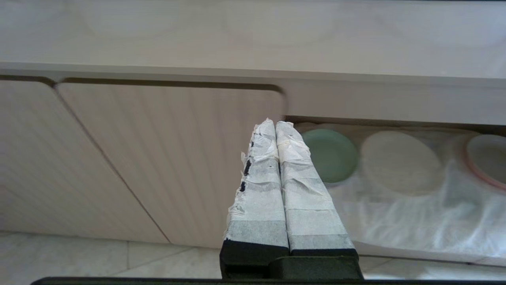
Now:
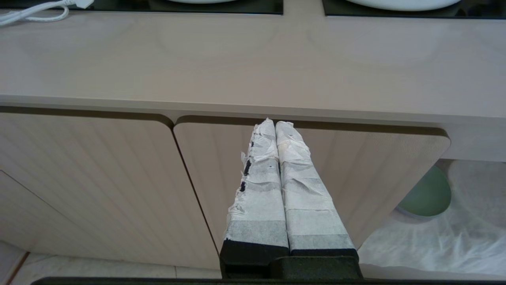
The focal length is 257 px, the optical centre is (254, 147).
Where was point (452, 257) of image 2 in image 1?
[360, 223]
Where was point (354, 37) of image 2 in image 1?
[225, 13]
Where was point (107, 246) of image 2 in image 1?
[55, 219]
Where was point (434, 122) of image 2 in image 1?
[256, 78]
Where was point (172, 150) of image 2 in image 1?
[59, 110]
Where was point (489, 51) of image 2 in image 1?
[333, 24]
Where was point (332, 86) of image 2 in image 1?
[181, 51]
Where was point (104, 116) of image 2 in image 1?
out of view
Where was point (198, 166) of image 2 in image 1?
[89, 127]
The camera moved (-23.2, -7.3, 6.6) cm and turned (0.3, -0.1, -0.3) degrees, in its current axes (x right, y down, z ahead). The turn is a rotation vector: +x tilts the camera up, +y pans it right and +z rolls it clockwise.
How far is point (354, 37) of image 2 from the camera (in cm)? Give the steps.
Same point in image 1: (225, 13)
Lens distortion: small
With the camera's turn undone = (225, 13) rotated by (-0.3, 0.1, 0.3) degrees = (226, 15)
Parallax in x = 226 - 354 = -128 px
Pixels from centre = 226 - 254 = -28 px
Depth = (focal length * move right - pixels from centre * move ahead) / parallax = (257 * (-23.2) - (-28) * 6.6) / (-128) = (-5962.4 - (-184.8)) / (-128) = -5777.6 / (-128) = 45.1 cm
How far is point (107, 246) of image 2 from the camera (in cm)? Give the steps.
Same point in image 1: (55, 219)
Lens distortion: small
With the camera's turn undone = (55, 219) rotated by (-0.3, 0.1, 0.3) degrees = (55, 219)
Parallax in x = 55 - 107 = -52 px
Pixels from centre = 55 - 254 = -199 px
Depth = (focal length * move right - pixels from centre * move ahead) / parallax = (257 * (-23.2) - (-199) * 6.6) / (-52) = (-5962.4 - (-1313.4)) / (-52) = -4649 / (-52) = 89.4 cm
